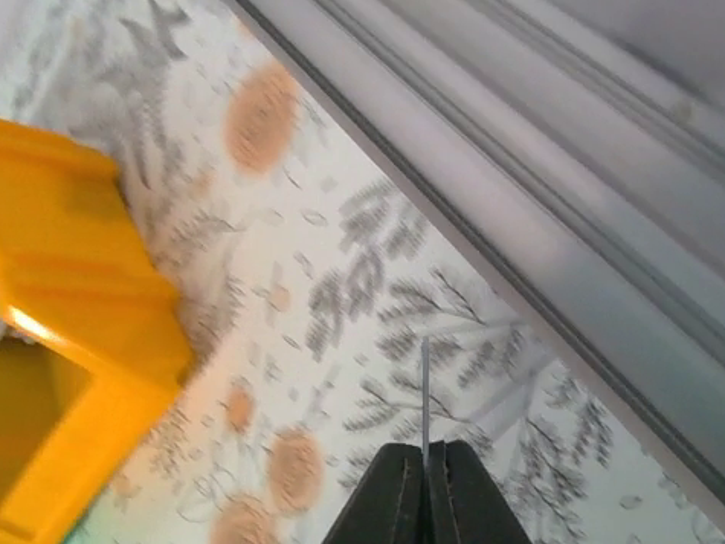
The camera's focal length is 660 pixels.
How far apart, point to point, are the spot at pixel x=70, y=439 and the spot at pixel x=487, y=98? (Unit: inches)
8.1 inches
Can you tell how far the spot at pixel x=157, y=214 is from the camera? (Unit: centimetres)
32.7 centimetres
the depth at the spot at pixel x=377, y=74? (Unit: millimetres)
252 millimetres
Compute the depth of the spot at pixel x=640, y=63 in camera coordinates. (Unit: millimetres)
185 millimetres
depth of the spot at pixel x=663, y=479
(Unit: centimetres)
16.2 centimetres
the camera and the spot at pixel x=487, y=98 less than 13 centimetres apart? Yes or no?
no
